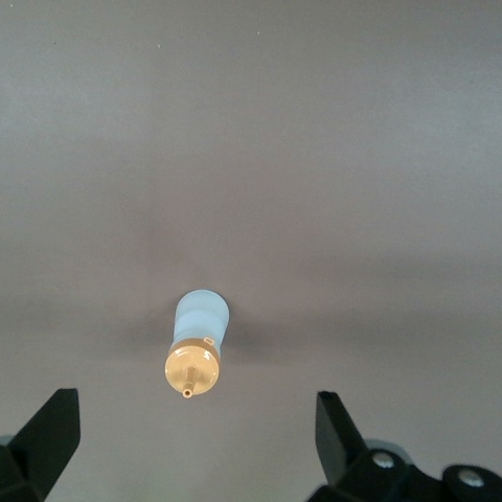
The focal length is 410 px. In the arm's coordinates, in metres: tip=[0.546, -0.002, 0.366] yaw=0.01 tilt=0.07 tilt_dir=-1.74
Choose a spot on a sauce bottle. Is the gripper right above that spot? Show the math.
Sauce bottle: at (198, 351)
Going straight down, the gripper lands at: (219, 246)
Offset right in the picture ≈ -0.020 m
Offset up in the picture ≈ -0.077 m
Picture right, in the arm's axes = (cos(yaw), sin(yaw)) = (cos(0.01), sin(0.01)) = (1.000, 0.010)
Picture up, in the arm's axes = (-sin(yaw), cos(yaw)) = (-0.010, 1.000)
Move = offset right × picture right + offset up × picture up = -0.020 × (1.000, 0.010) + (-0.077) × (-0.010, 1.000) = (-0.019, -0.077) m
New position = tip + move = (0.546, -0.002) + (-0.019, -0.077) = (0.527, -0.079) m
Distance to move = √((-0.019)² + (-0.077)²) = 0.079 m
Lined up (within 0.02 m)? 0.079 ≥ 0.02, so no
